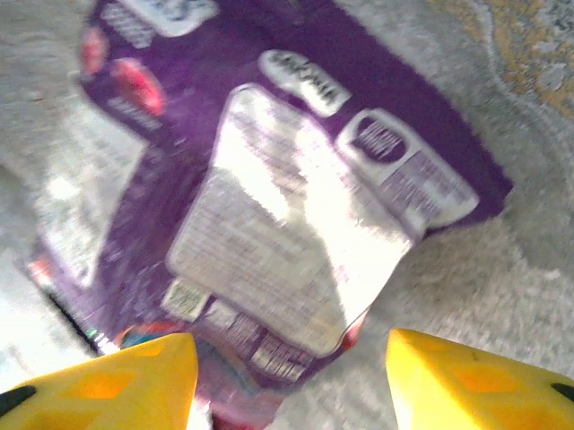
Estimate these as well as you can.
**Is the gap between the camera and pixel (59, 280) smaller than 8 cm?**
no

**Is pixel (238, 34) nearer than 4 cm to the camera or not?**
no

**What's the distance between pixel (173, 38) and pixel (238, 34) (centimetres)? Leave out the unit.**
1.8

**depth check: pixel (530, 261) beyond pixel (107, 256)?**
no

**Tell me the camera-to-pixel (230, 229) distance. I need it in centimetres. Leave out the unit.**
10.0

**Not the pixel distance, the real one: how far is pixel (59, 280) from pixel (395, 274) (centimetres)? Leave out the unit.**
12.1

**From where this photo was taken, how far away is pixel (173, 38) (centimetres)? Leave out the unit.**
8.9

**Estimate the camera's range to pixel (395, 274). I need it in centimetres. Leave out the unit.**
10.7

